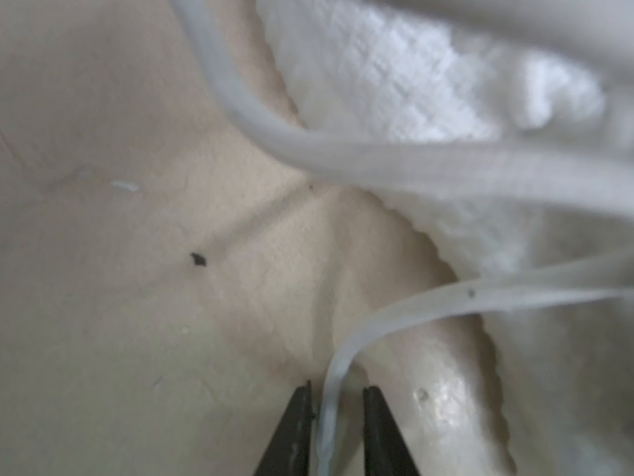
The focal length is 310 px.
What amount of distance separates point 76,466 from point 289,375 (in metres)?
0.074

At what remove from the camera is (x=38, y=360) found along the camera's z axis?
0.353 ft

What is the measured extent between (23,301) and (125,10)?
9.6 cm

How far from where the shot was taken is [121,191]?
105 millimetres

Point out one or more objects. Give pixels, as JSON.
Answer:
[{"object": "thin white lace", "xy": [395, 317]}]

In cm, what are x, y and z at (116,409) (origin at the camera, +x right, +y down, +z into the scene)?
(-6.4, 5.2, 10.6)

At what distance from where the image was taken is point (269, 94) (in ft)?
0.327

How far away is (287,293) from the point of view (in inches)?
3.95

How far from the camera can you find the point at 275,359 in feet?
0.331

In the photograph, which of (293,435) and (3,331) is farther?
(3,331)

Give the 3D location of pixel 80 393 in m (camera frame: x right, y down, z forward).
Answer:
(-0.076, 0.047, 0.107)

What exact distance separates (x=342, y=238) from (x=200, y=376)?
6.2cm

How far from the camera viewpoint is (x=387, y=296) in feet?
0.320

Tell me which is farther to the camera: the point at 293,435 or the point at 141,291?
the point at 141,291

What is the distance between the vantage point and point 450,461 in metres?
0.096

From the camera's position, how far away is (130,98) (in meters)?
0.104

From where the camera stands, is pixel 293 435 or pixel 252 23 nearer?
pixel 293 435

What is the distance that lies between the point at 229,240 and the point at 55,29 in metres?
0.088
